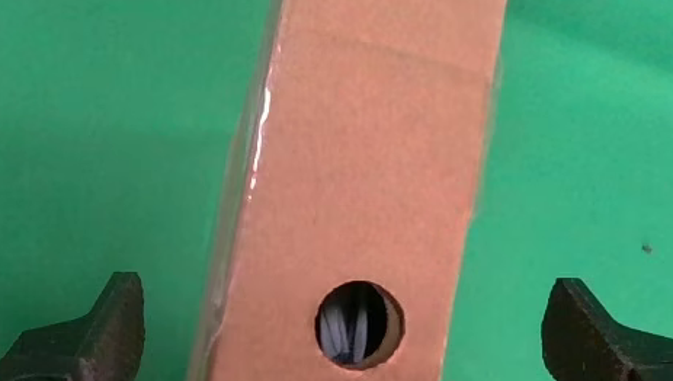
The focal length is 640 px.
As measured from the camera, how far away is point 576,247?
0.417 m

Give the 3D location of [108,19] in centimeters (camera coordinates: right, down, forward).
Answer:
(-14.1, -10.5, 39.7)

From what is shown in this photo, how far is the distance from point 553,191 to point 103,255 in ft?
0.941

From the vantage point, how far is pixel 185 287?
37.9 centimetres

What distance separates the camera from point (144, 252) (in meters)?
0.378

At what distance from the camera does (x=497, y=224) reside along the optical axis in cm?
41.4

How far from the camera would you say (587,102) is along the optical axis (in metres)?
0.431

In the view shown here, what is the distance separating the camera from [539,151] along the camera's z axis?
42.3 centimetres

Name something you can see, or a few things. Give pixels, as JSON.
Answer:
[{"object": "small plain brown cardboard box", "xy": [348, 237]}]

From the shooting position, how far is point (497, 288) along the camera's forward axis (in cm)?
40.8

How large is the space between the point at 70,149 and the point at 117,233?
59 millimetres

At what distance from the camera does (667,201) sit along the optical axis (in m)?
0.429

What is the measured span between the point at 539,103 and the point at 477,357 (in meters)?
0.169

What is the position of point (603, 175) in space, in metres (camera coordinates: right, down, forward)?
(0.175, -0.009, 0.426)

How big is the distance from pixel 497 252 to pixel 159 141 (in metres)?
0.225
